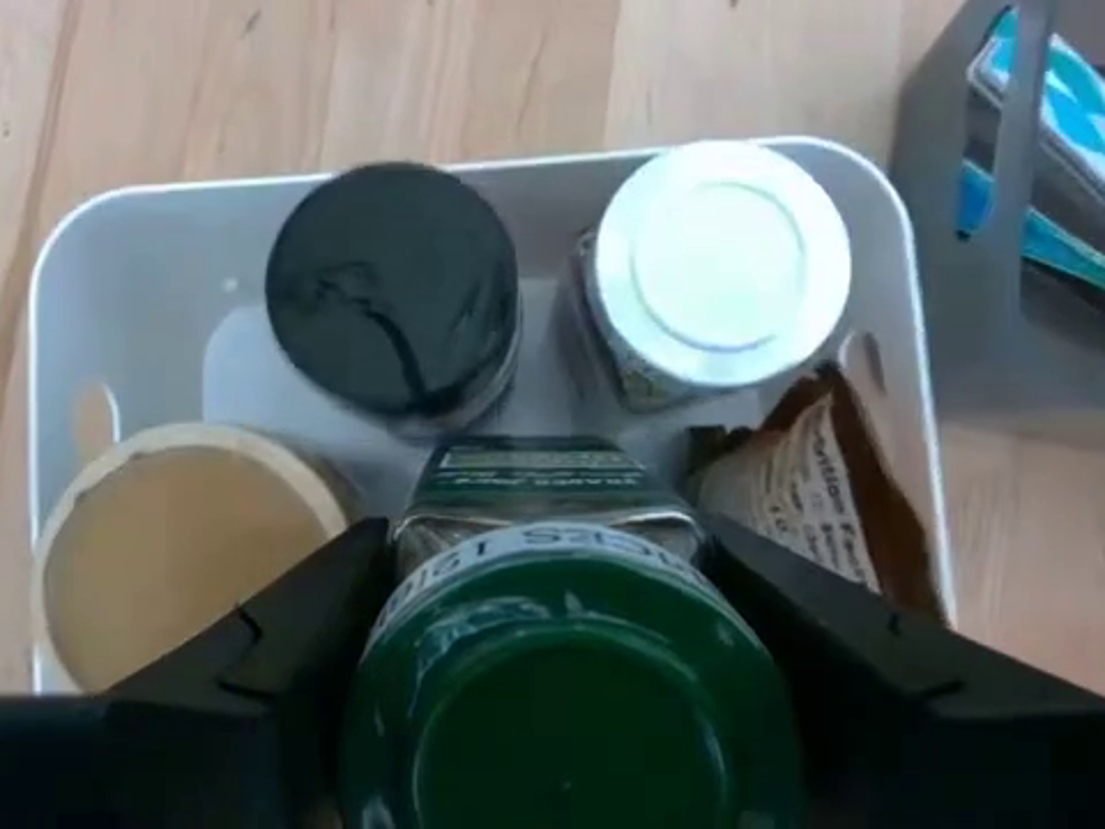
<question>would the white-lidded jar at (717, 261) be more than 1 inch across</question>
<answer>Yep.</answer>
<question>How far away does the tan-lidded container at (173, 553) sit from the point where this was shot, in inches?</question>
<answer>About 5.0 inches.</answer>
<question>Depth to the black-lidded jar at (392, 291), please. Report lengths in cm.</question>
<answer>About 12.7 centimetres.</answer>
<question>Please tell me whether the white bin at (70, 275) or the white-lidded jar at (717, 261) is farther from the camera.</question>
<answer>The white bin.</answer>
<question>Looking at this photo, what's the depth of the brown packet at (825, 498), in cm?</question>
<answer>About 13.7 centimetres.</answer>
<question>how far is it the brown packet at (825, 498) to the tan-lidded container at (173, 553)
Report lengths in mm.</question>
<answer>About 118 millimetres.</answer>
